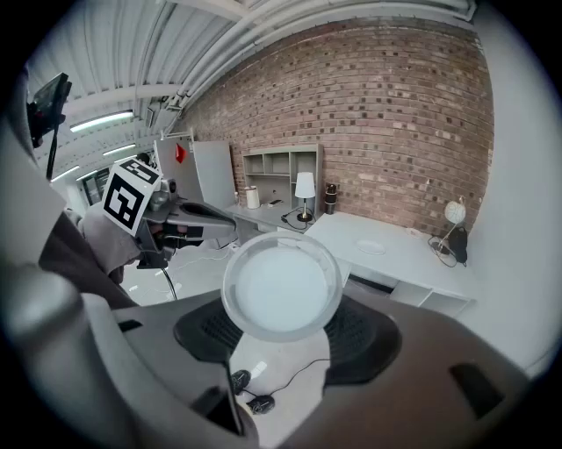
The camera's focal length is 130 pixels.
The camera is separated from the white cup @ column 282, row 285 by 6.8 centimeters.
Going straight from the dish @ column 370, row 247 to the white cup @ column 282, row 285 covers 82.8 centimeters.
The direct distance between the point at column 263, row 102 and the point at column 293, row 164 works out to 78.2 centimeters.
From the lens, the dish @ column 370, row 247 is about 71.1 centimeters away.
Between the point at column 293, row 164 and the point at column 262, row 265, the greater distance from the camera belongs to the point at column 293, row 164.
Between the point at column 322, row 230 and the point at column 312, row 205, the distance is 39.2 centimeters.
The z-distance from the camera to the point at column 203, row 137 is 190.1 centimeters.
